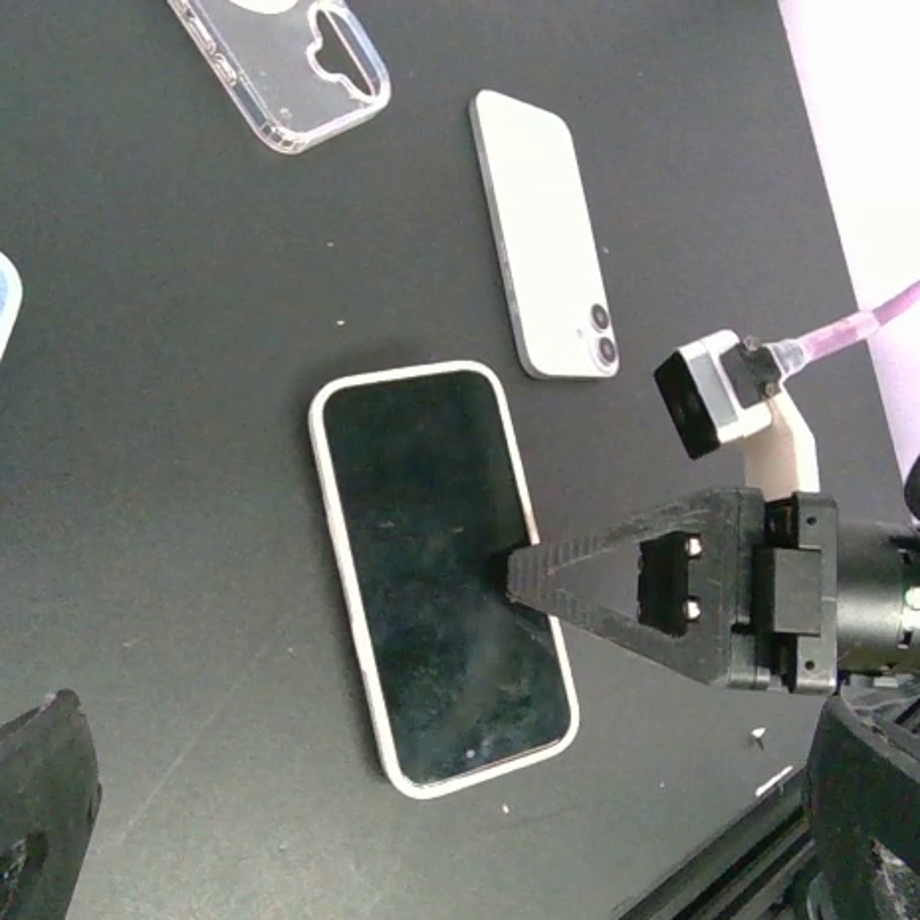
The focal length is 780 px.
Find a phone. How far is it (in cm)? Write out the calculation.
Location: (464, 669)
Endpoints: (397, 370), (489, 778)
Size in the image = √((489 − 397)² + (778 − 370)²) = 418 px
Actual size ≈ 15.9 cm
Depth = focal length × actual size / size in the image = 780 × 15.9 / 418 = 29.7 cm
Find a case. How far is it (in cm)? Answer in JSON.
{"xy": [274, 50], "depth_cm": 29.7}
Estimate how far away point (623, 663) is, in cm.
37.4
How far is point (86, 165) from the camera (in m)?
0.245
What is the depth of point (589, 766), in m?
0.343
